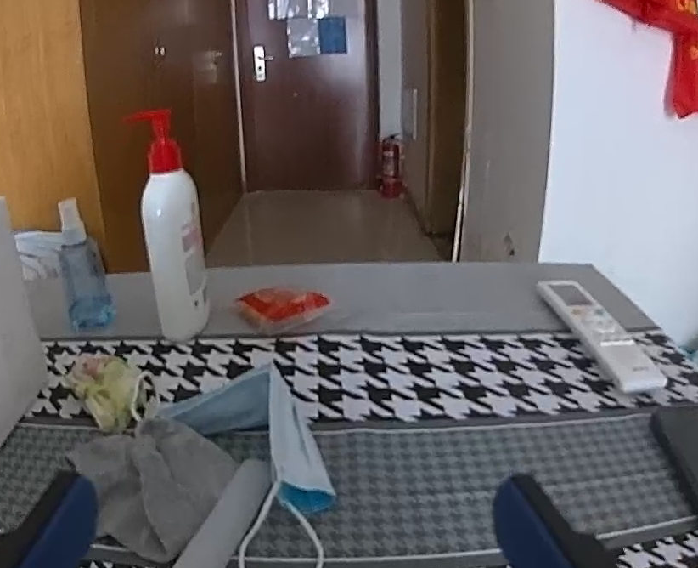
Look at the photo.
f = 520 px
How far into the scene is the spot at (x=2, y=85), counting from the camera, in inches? 48.2 inches
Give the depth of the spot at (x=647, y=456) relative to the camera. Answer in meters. 0.302 meters
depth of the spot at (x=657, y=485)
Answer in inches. 10.9 inches
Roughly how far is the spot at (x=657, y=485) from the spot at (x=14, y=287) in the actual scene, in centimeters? 47.3 centimeters
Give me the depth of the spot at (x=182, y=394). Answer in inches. 14.6 inches
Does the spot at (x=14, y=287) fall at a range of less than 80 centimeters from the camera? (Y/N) Y
